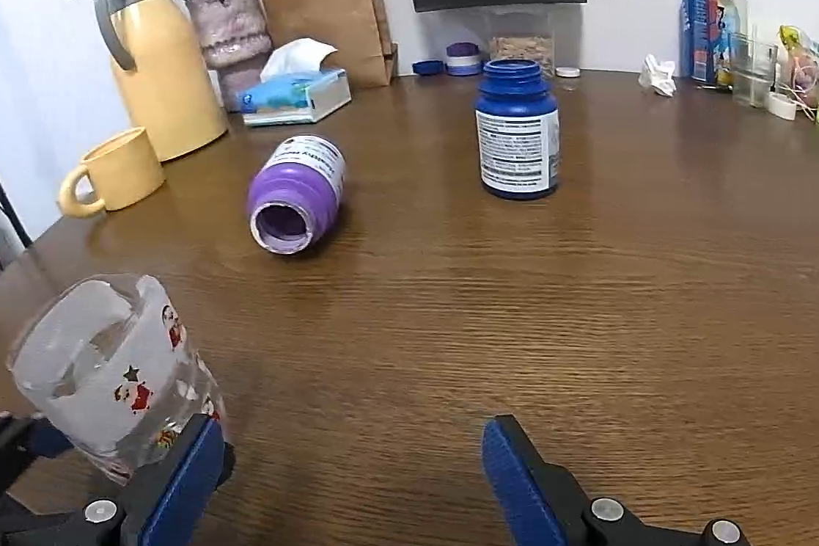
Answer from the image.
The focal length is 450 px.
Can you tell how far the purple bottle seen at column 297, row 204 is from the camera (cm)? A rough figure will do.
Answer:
28cm
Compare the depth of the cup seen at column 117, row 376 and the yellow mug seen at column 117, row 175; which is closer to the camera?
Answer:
the cup
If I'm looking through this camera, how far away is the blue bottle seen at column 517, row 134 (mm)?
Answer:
283mm
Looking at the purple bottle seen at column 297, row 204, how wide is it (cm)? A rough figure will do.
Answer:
7cm
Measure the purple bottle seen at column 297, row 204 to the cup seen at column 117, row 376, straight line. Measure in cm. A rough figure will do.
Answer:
18cm
